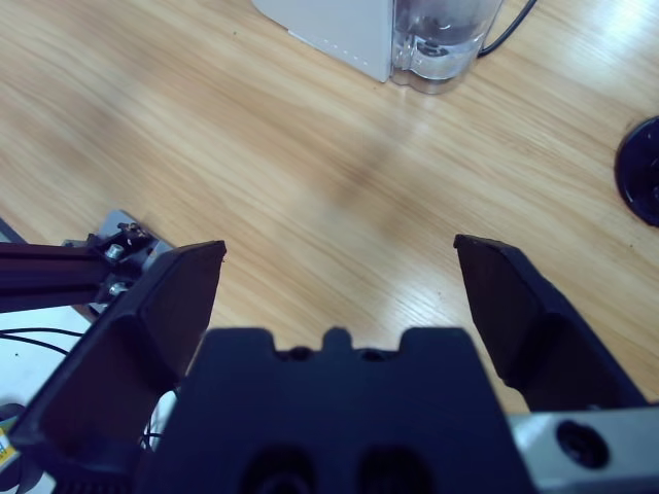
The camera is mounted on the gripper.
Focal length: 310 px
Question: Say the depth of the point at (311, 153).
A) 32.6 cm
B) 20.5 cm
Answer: A

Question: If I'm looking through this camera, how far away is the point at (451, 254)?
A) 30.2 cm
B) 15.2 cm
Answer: A

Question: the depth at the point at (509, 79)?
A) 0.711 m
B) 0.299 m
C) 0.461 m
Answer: B

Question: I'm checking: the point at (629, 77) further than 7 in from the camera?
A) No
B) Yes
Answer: B

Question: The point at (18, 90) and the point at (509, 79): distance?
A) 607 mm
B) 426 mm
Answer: A

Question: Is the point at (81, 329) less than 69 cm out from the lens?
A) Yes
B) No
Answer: A

